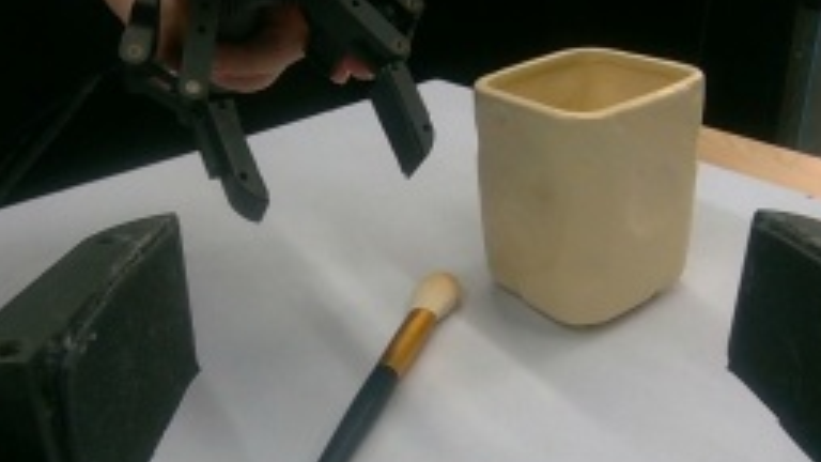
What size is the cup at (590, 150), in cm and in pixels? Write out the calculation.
Actual span ≈ 14.0 cm
Opposite edges: (590, 49), (590, 322)
Span in the image = 322 − 49 = 273 px
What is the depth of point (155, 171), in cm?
58.1
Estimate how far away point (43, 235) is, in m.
0.495
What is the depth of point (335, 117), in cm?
65.6
